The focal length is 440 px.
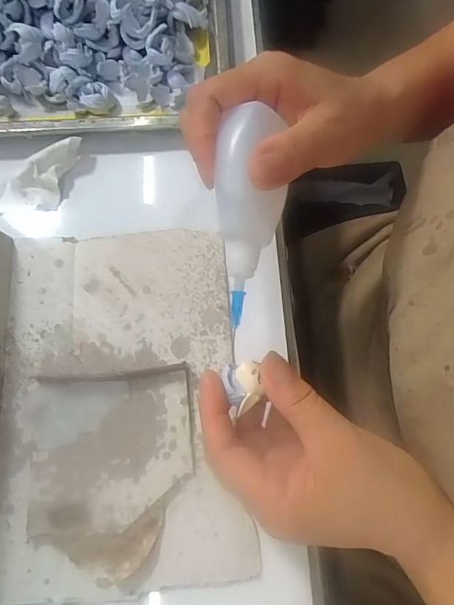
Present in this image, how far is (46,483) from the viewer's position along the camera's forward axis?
27.1cm

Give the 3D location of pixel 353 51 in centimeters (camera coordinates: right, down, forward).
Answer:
(49.3, -98.0, 171.9)

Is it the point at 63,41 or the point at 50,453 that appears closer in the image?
the point at 50,453

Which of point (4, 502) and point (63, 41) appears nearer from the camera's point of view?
point (4, 502)

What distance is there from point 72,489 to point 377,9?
1922 mm

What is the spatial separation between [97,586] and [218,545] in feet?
0.239

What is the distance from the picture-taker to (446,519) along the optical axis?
203 millimetres

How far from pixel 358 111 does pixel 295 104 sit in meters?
0.033

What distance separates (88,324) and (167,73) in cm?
21.6

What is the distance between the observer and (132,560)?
25.5 centimetres

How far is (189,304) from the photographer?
12.26 inches

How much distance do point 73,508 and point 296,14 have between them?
1608 mm

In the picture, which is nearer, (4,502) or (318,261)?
(4,502)

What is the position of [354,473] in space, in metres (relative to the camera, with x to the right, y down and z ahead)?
(0.058, 0.078, 0.201)

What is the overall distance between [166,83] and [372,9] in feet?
5.390

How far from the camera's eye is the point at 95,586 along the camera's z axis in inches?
10.03

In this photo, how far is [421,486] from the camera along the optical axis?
203 millimetres

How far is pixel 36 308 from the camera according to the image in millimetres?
309

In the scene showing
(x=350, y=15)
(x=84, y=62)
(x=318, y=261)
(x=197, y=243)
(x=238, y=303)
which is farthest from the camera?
(x=350, y=15)

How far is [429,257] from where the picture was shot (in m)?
0.224

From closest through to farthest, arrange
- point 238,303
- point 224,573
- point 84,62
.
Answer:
point 238,303 → point 224,573 → point 84,62

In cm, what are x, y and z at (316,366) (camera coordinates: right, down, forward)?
(8.8, 6.3, 42.9)

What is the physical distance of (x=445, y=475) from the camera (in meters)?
0.203
